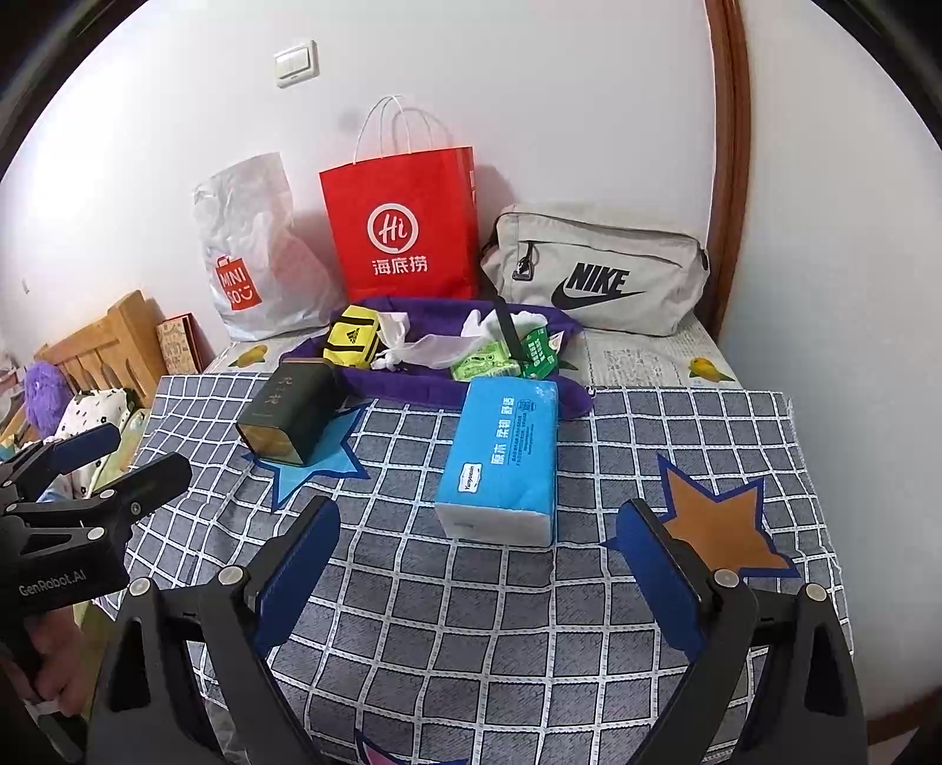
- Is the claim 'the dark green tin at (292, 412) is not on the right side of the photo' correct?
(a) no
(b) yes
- b
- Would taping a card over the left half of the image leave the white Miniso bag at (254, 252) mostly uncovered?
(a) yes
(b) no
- b
